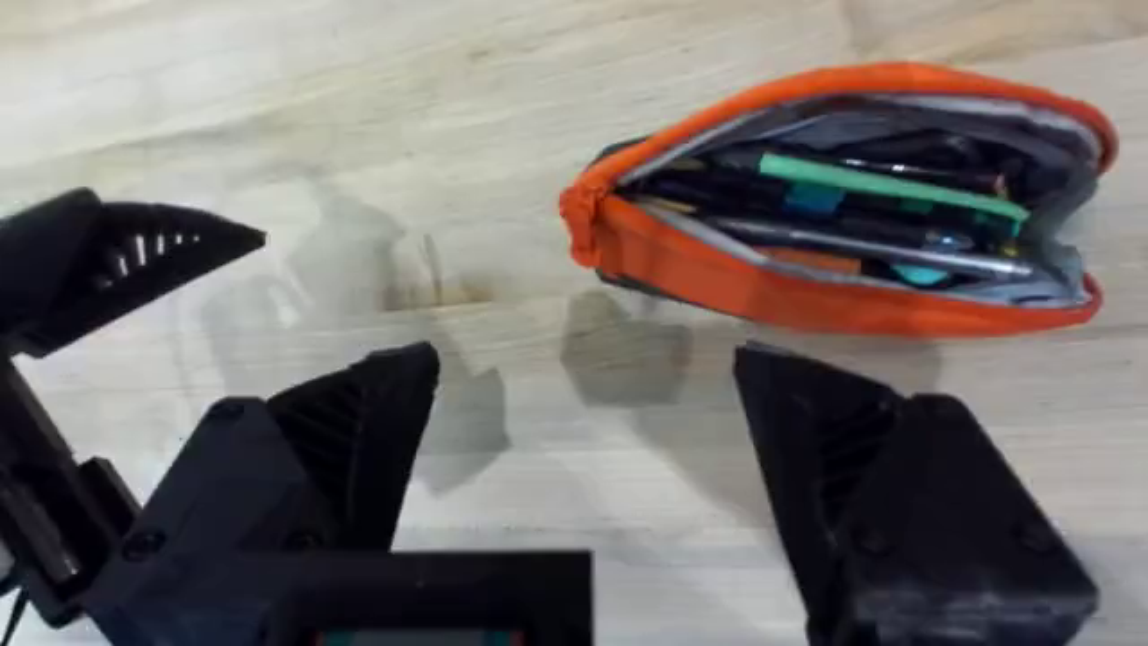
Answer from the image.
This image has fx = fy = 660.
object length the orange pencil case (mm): 213
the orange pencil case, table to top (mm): 98
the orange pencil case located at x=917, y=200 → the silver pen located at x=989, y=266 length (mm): 41
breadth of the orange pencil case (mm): 106
